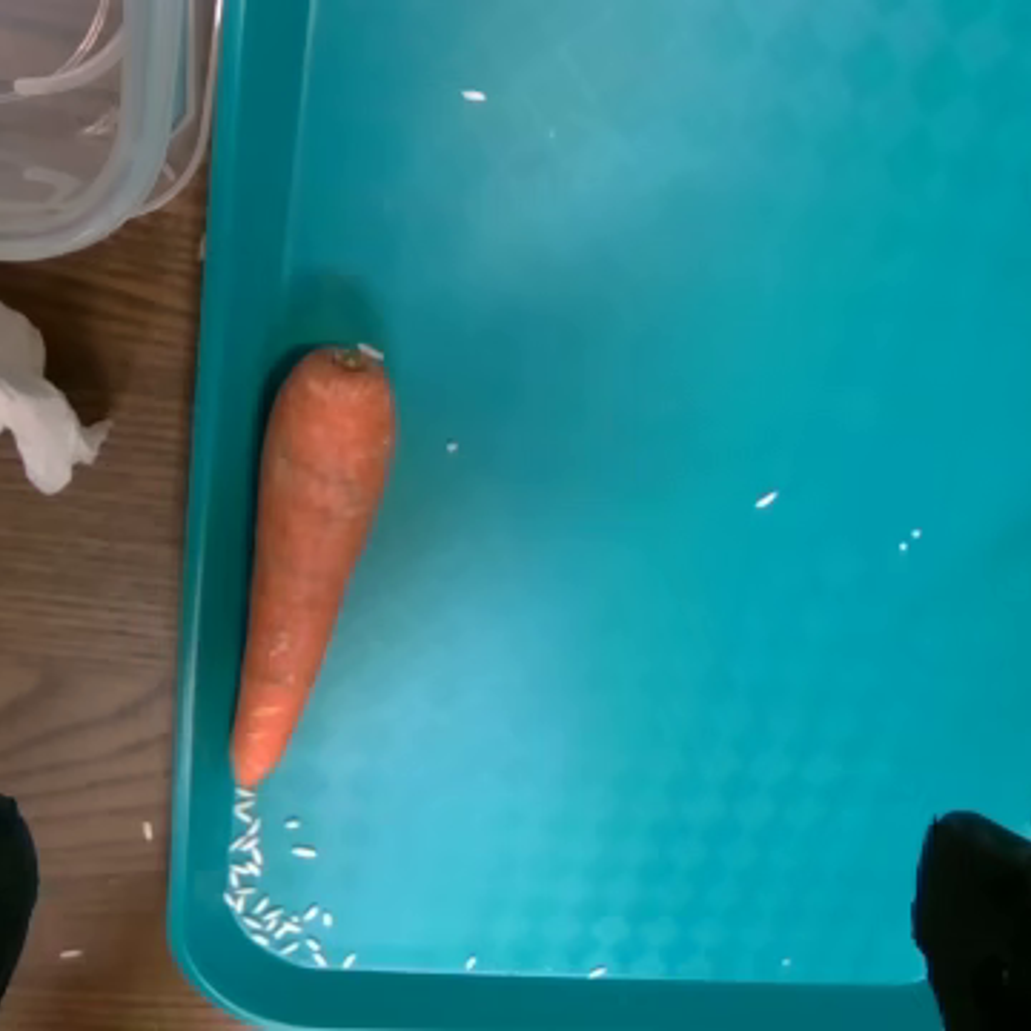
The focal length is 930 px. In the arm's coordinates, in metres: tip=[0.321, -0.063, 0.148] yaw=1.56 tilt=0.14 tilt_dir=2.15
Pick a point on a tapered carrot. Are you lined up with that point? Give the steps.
Tapered carrot: at (333, 428)
Going straight down, the gripper lands at: (404, 428)
Offset right in the image ≈ -0.016 m
Offset up in the image ≈ 0.008 m
Image right, in the arm's axes = (cos(yaw), sin(yaw)) = (cos(1.56), sin(1.56)) = (0.011, 1.000)
Image up, in the arm's axes = (-sin(yaw), cos(yaw)) = (-1.000, 0.011)
Move = offset right × image right + offset up × image up = -0.016 × (0.011, 1.000) + 0.008 × (-1.000, 0.011) = (-0.008, -0.016) m
New position = tip + move = (0.321, -0.063) + (-0.008, -0.016) = (0.313, -0.079) m
Distance to move = √((-0.008)² + (-0.016)²) = 0.018 m
Lined up (within 0.02 m)? 0.018 < 0.02, so yes
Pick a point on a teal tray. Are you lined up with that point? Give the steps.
Teal tray: at (803, 270)
Going straight down, the gripper lands at: (404, 428)
Offset right in the image ≈ 0.100 m
Offset up in the image ≈ 0.039 m
Image right, in the arm's axes = (cos(yaw), sin(yaw)) = (cos(1.56), sin(1.56)) = (0.011, 1.000)
Image up, in the arm's axes = (-sin(yaw), cos(yaw)) = (-1.000, 0.011)
Move = offset right × image right + offset up × image up = 0.100 × (0.011, 1.000) + 0.039 × (-1.000, 0.011) = (-0.038, 0.100) m
New position = tip + move = (0.321, -0.063) + (-0.038, 0.100) = (0.283, 0.037) m
Distance to move = √((-0.038)² + 0.100²) = 0.107 m
Lined up (within 0.02 m)? 0.107 ≥ 0.02, so no
